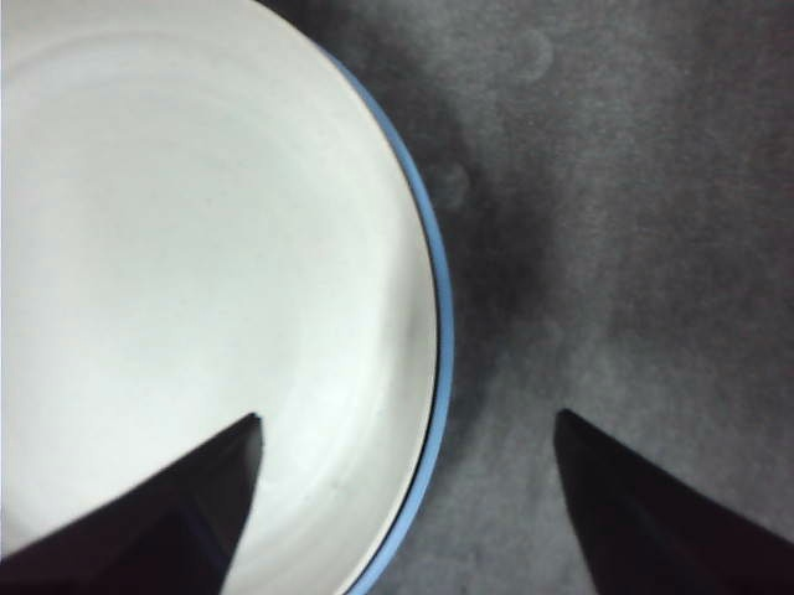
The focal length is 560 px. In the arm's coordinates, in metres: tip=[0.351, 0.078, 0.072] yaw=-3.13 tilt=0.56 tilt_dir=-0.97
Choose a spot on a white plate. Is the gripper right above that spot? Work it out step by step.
White plate: at (216, 259)
Spot straight below the gripper: (436, 418)
Offset right in the image ≈ -0.079 m
Offset up in the image ≈ 0.046 m
Image right, in the arm's axes = (cos(yaw), sin(yaw)) = (cos(-3.13), sin(-3.13)) = (-1.000, -0.012)
Image up, in the arm's axes = (-sin(yaw), cos(yaw)) = (0.012, -1.000)
Move = offset right · image right + offset up · image up = -0.079 · (-1.000, -0.012) + 0.046 · (0.012, -1.000) = (0.080, -0.045) m
Target = tip + move = (0.351, 0.078) + (0.080, -0.045) = (0.431, 0.033) m
Length of the move = √(0.080² + (-0.045)²) = 0.092 m
Lined up (within 0.02 m)? 0.092 ≥ 0.02, so no
